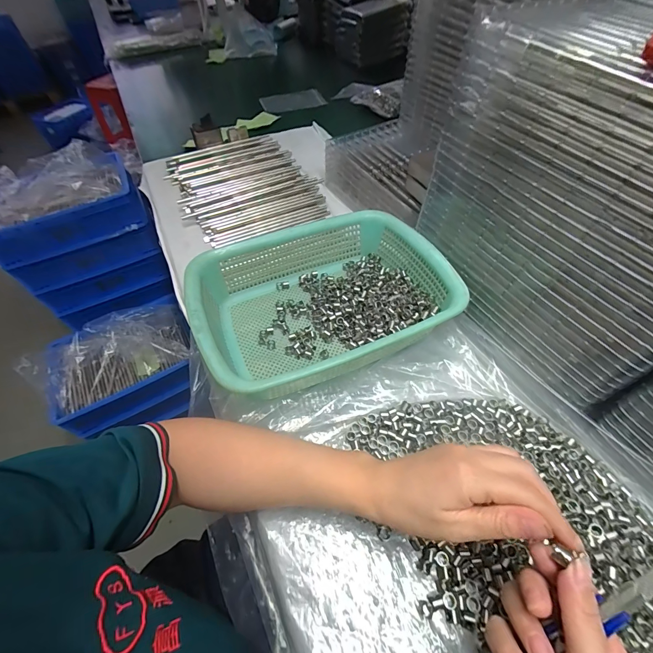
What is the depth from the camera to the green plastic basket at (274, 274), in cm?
40.8
